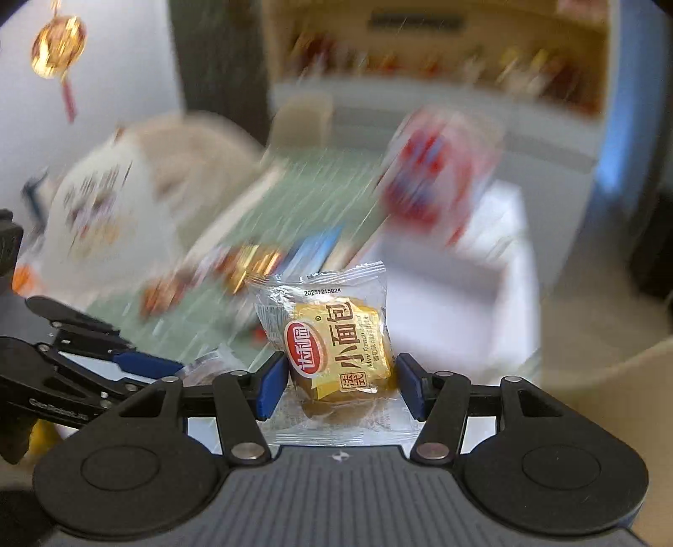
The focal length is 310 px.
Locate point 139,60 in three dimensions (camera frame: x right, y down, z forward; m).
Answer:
(-1.295, -1.439, 1.310)

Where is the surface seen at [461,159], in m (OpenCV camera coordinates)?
(0.178, -0.184, 0.411)

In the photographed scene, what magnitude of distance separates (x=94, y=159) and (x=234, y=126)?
1515 mm

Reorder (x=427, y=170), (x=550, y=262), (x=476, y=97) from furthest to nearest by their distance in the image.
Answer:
(x=550, y=262), (x=476, y=97), (x=427, y=170)

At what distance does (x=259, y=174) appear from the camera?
0.745m

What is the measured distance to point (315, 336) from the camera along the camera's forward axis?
126 mm

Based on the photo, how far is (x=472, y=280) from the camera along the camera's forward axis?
0.425 m

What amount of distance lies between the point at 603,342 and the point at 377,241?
1536 mm

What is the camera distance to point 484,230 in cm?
53.7

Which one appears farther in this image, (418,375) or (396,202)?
(396,202)

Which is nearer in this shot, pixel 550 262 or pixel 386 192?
pixel 386 192

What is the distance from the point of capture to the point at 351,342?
126 mm

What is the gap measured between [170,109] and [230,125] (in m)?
0.518

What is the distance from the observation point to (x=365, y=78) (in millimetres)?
1242

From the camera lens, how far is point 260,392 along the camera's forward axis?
91 millimetres

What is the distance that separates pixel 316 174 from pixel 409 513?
793mm

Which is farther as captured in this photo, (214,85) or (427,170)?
(214,85)

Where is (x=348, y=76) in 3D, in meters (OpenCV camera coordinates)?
(0.035, -1.001, 1.271)

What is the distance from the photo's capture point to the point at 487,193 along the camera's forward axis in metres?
0.636

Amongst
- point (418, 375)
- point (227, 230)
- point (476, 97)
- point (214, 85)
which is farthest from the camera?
point (214, 85)

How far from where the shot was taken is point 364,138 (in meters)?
1.452

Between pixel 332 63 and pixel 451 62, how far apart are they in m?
0.637

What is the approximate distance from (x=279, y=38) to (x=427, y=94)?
91.0 cm
